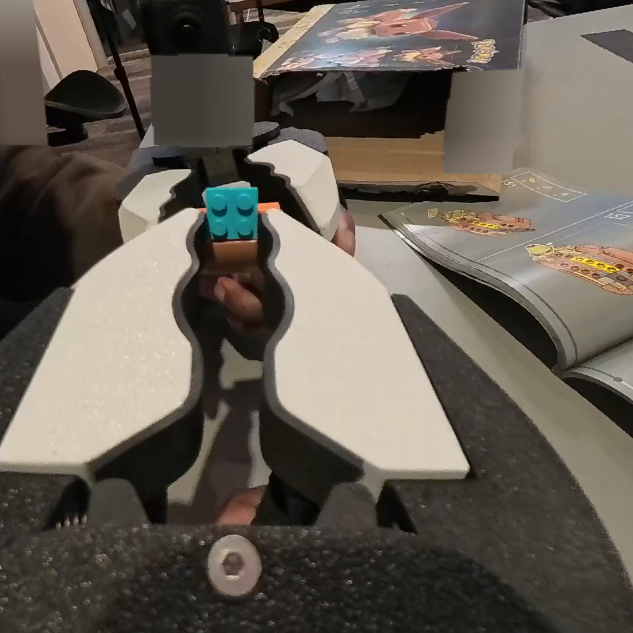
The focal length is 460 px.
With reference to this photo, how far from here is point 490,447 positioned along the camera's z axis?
7.7cm

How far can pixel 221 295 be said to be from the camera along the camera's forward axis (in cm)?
24.5

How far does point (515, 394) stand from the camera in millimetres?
272

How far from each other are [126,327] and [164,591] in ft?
0.148

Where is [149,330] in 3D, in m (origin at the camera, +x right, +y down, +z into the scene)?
(-0.032, 0.002, 0.083)

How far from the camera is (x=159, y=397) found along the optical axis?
0.237 feet

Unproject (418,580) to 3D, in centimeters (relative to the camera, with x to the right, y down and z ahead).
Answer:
(0.9, 2.7, 5.7)

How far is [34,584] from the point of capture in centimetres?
4.8

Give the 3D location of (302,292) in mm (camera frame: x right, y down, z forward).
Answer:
(-4, -6, 97)

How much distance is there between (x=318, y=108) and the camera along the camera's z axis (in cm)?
53.7

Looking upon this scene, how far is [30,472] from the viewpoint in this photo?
0.060m

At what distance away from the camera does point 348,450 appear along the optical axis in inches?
2.83

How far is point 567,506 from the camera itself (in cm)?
7.2
